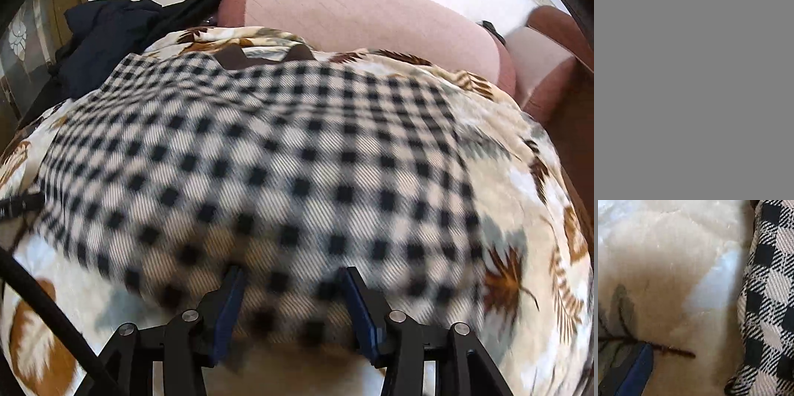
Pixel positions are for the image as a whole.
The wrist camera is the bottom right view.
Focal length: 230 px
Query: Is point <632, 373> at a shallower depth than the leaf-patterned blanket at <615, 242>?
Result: yes
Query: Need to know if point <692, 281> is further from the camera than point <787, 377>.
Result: yes
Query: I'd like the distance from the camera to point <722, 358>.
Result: 0.122 metres
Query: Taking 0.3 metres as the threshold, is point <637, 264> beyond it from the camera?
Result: no
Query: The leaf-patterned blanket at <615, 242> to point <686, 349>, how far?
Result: 0.082 metres
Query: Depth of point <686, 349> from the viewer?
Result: 0.125 metres
